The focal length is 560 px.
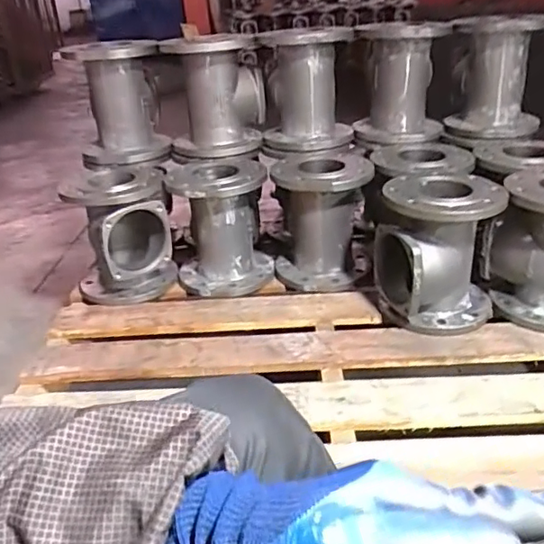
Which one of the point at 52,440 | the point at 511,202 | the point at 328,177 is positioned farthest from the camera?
the point at 328,177

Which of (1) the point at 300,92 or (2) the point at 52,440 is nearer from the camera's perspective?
(2) the point at 52,440

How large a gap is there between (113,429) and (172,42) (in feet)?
3.54

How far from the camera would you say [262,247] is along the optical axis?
139.3 centimetres

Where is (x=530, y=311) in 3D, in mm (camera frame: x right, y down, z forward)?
(475, 72, 1031)

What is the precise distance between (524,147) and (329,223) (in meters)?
0.44

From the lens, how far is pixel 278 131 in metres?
1.34

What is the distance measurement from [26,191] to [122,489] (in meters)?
2.32

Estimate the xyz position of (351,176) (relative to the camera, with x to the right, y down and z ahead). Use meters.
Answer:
(0.155, -0.187, 1.095)

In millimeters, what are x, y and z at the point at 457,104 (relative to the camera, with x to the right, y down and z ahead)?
(442, -397, 1337)

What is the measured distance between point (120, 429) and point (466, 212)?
30.72 inches

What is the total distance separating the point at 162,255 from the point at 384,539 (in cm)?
102.8

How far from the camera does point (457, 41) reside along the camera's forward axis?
129.0cm

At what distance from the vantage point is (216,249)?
119.5 cm

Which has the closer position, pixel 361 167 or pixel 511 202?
pixel 511 202

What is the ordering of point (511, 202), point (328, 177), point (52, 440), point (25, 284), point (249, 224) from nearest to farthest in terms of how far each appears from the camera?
point (52, 440) → point (511, 202) → point (328, 177) → point (249, 224) → point (25, 284)

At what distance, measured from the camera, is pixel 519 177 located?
1.02 m

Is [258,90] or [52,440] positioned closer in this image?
[52,440]

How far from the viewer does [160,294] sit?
123.7 centimetres

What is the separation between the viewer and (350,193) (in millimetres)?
1144

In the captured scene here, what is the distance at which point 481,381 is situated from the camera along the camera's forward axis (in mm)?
902

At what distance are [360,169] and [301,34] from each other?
12.13 inches

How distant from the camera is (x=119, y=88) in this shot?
1.24 metres
